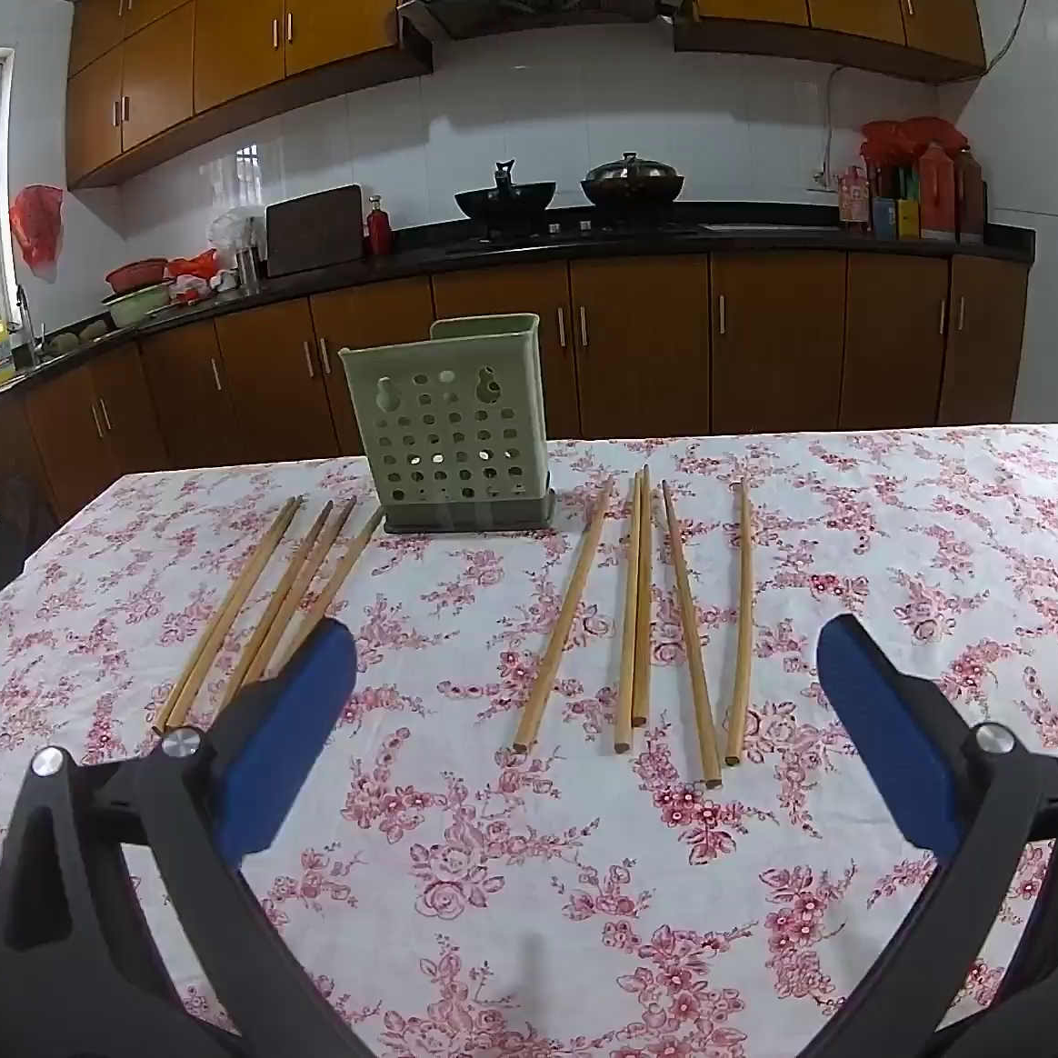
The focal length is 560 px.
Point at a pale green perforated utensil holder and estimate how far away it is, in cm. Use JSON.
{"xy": [452, 407], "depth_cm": 35.4}
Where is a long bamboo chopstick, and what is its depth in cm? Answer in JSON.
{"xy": [527, 732], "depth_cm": 23.3}
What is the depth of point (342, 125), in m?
1.66
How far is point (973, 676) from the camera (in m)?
0.23
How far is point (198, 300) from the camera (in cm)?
168.0
